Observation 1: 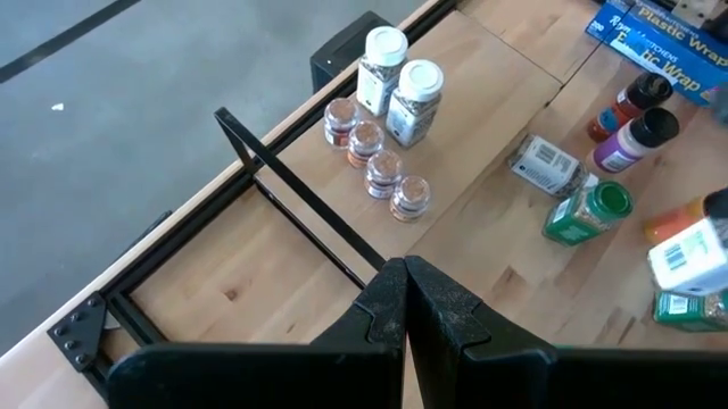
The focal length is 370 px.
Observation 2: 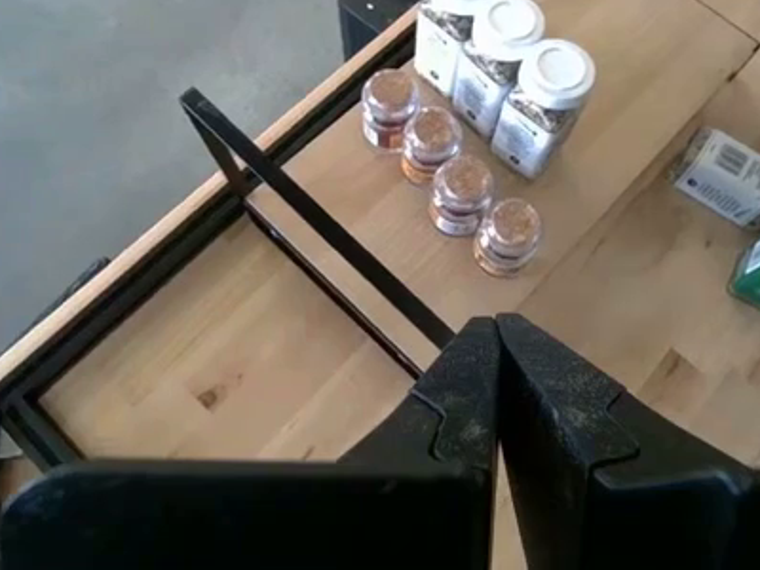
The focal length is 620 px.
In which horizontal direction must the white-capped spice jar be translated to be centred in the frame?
Left

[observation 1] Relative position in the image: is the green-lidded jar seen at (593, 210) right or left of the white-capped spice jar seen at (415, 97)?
Right

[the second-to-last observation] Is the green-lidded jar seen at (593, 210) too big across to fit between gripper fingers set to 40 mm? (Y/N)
Y

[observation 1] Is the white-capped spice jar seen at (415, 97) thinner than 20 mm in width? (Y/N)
N

